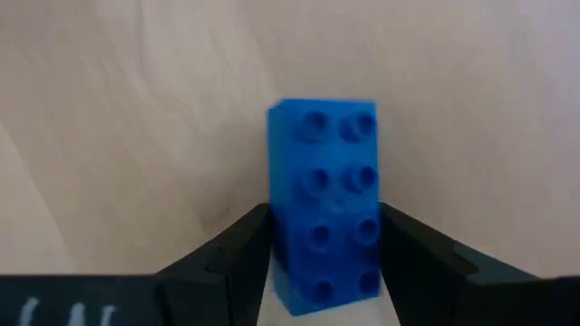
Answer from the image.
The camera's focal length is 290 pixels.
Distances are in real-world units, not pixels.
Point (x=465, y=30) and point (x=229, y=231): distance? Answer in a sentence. From point (x=465, y=30) to point (x=229, y=231) it is 11.3 centimeters.
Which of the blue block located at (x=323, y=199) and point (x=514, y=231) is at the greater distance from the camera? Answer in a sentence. Of the blue block located at (x=323, y=199) and point (x=514, y=231), the one sitting further away is point (x=514, y=231).
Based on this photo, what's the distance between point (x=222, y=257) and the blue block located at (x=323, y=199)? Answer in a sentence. In the real scene, point (x=222, y=257) and the blue block located at (x=323, y=199) are separated by 3.2 centimeters, point to point.
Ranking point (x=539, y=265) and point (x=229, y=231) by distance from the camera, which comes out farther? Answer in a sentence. Measured from the camera, the farther of point (x=539, y=265) and point (x=229, y=231) is point (x=539, y=265).
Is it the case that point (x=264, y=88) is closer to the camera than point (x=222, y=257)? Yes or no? No.
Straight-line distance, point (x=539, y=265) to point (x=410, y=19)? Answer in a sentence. As the crow flies, point (x=539, y=265) to point (x=410, y=19) is 11.2 centimeters.
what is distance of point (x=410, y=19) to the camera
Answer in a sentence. The distance from the camera to point (x=410, y=19) is 11.0 centimeters.
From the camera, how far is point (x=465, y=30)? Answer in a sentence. The distance from the camera to point (x=465, y=30) is 11.2 centimeters.
